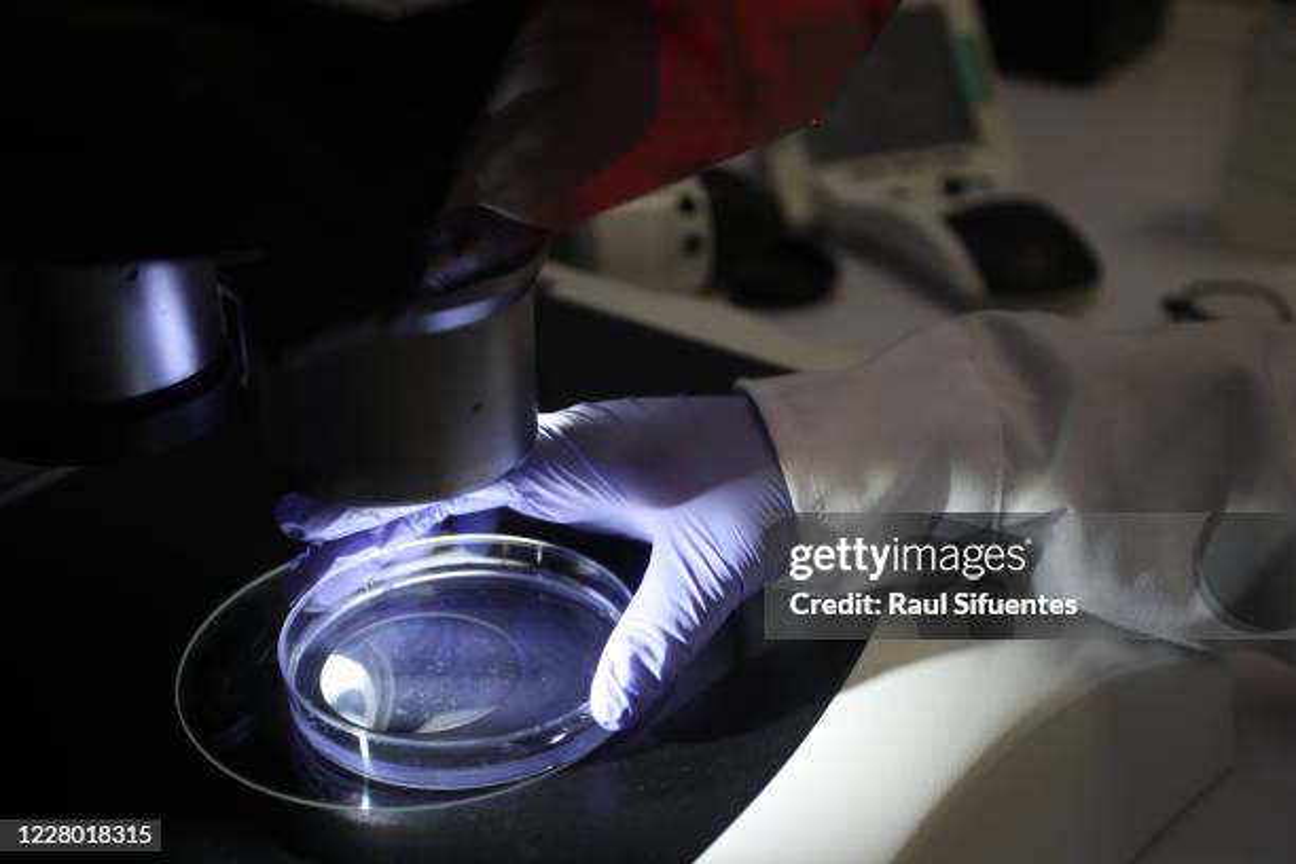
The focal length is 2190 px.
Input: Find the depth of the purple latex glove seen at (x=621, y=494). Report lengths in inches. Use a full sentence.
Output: The distance between the lens and the purple latex glove seen at (x=621, y=494) is 24.4 in.
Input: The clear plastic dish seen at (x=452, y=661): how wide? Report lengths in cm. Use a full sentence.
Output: The clear plastic dish seen at (x=452, y=661) has a width of 8.9 cm.
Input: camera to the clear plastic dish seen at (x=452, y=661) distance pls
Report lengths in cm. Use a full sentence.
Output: The distance from the camera to the clear plastic dish seen at (x=452, y=661) is 59.2 cm.
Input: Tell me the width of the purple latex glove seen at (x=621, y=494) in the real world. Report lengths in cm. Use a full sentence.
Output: A gripper closing on the purple latex glove seen at (x=621, y=494) needs an opening of about 9.2 cm.
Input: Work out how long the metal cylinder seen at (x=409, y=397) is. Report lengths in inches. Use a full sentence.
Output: The longest measurement of the metal cylinder seen at (x=409, y=397) is around 2.5 in.
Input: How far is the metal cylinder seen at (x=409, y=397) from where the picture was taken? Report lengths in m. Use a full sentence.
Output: From the viewpoint of this photo, the metal cylinder seen at (x=409, y=397) is 0.489 m away.
